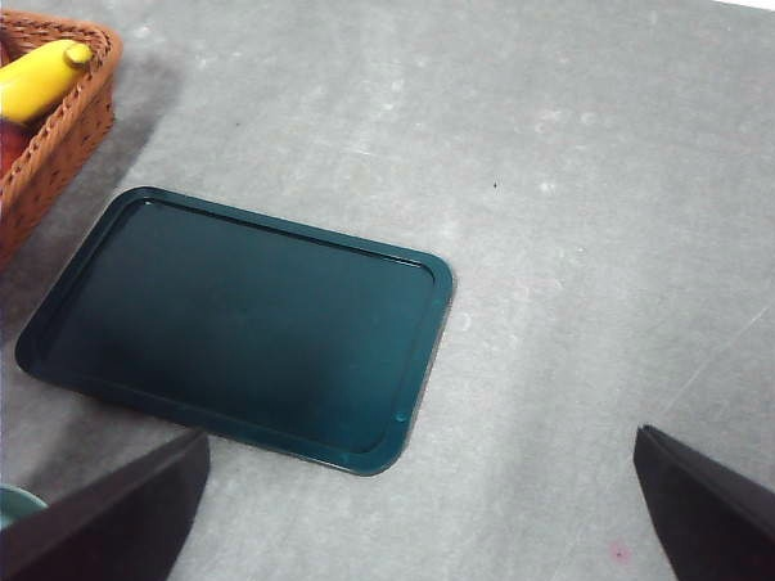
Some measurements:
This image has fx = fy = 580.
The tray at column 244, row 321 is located 0.303 metres from the end effector's fingertips.
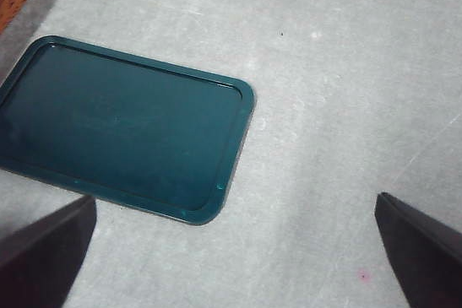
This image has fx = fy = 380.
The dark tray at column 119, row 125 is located 0.302 metres from the end effector's fingertips.
